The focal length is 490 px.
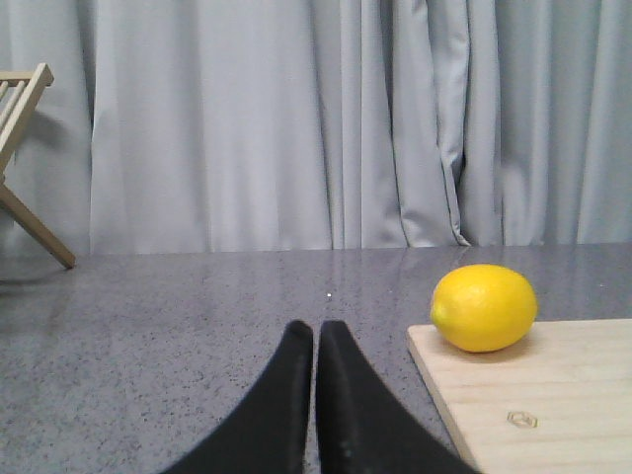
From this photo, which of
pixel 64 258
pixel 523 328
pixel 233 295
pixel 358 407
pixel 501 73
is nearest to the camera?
pixel 358 407

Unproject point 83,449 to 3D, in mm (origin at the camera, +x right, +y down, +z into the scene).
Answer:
(-144, 144, 305)

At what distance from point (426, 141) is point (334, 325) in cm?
63.7

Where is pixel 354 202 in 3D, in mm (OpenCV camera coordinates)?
(57, -22, 745)

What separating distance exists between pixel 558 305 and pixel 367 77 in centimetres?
38.7

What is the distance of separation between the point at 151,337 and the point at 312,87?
41.8 cm

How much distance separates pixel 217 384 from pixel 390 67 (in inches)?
20.71

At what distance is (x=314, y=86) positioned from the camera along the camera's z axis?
2.335 feet

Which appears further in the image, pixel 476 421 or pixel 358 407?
pixel 476 421

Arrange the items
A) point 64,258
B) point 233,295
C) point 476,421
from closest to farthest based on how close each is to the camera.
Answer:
1. point 476,421
2. point 233,295
3. point 64,258

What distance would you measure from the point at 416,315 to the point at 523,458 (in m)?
0.241

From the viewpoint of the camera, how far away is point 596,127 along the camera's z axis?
0.724m

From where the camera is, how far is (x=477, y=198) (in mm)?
737

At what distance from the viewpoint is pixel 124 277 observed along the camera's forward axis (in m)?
0.639

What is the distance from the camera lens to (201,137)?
730 mm

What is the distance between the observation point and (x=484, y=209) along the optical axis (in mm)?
742

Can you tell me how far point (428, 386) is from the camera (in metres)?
0.355

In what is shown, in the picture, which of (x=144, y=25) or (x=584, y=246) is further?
(x=584, y=246)

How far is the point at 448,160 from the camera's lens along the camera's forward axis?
707mm

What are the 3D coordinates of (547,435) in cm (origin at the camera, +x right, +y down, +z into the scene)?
(13.1, 12.4, 27.9)

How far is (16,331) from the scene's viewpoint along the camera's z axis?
0.483 meters

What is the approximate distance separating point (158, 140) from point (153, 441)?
49.6 centimetres
